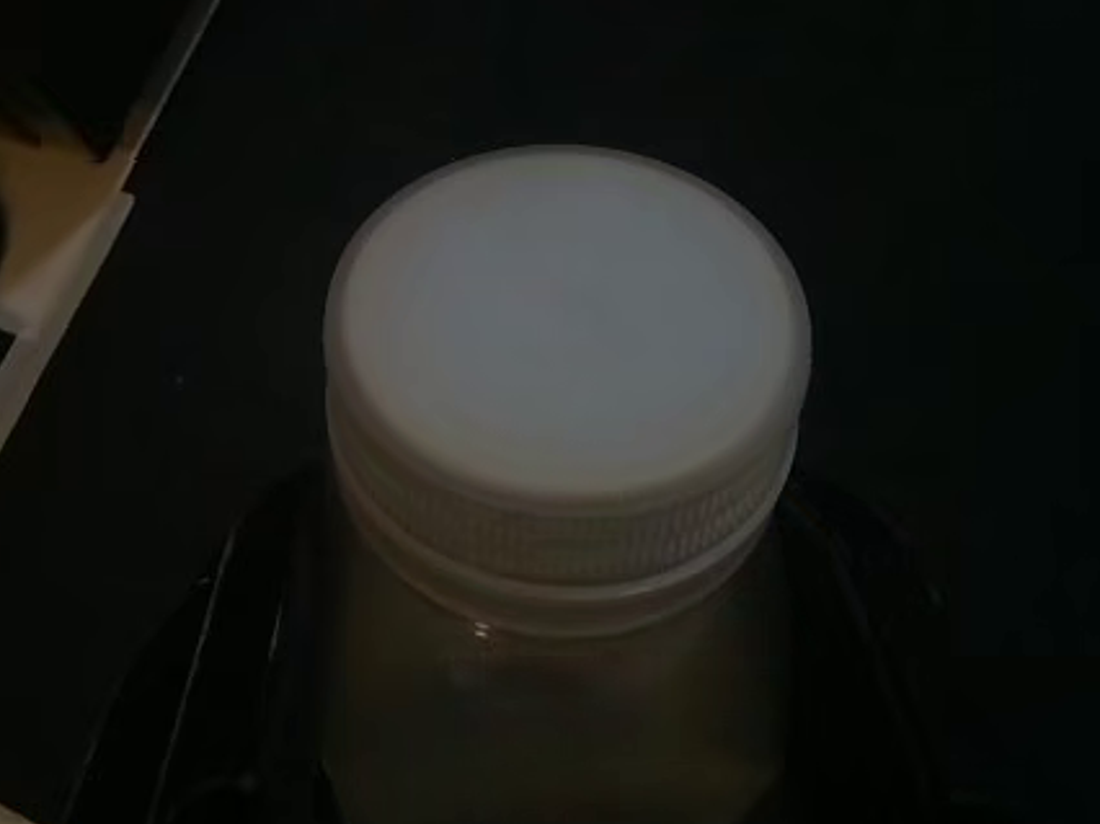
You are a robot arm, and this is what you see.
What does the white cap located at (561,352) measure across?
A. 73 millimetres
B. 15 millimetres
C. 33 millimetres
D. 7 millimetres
C. 33 millimetres
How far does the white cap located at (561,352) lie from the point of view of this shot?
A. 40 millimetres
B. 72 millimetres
B. 72 millimetres
